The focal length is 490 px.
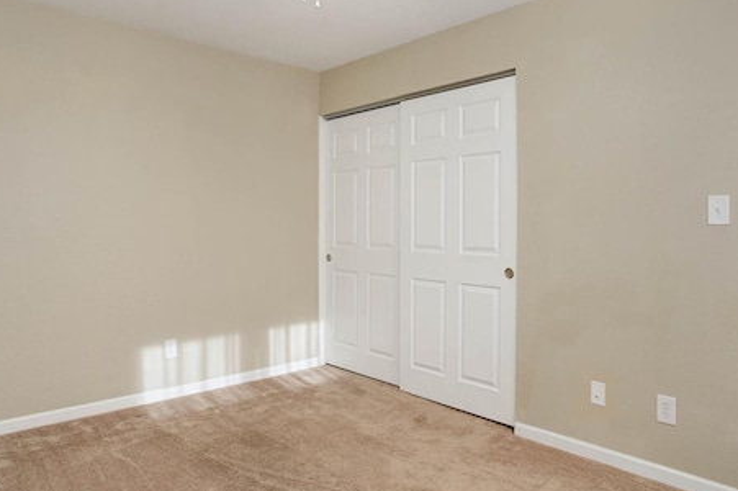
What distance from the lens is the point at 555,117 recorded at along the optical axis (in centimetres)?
271

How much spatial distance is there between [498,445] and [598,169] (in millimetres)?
1582

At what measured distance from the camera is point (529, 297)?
112 inches

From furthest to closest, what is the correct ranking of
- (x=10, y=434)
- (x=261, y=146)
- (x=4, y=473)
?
(x=261, y=146)
(x=10, y=434)
(x=4, y=473)

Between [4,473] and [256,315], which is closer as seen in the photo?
[4,473]

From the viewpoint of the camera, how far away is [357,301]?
4.08 m

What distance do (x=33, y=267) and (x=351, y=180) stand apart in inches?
89.3

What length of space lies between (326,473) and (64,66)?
9.19ft

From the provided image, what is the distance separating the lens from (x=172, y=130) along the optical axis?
11.2ft

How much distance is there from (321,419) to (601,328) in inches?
67.7

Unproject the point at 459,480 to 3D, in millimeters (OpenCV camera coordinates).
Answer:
(425, 1099, 2376)

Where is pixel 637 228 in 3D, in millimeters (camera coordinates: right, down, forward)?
(1327, -88, 2435)

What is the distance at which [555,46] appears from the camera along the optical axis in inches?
106

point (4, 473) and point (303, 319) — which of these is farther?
point (303, 319)

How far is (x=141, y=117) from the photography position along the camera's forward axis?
10.8ft

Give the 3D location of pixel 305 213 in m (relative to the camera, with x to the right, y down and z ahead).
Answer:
(-0.54, -0.28, 4.22)

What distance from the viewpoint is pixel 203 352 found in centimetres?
363

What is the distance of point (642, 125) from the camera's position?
2.40m

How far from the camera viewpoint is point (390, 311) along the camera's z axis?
3815 mm

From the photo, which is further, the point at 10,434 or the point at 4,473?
the point at 10,434

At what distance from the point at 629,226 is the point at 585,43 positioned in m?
1.00

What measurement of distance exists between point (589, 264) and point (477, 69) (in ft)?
4.48

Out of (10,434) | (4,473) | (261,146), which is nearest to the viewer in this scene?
(4,473)
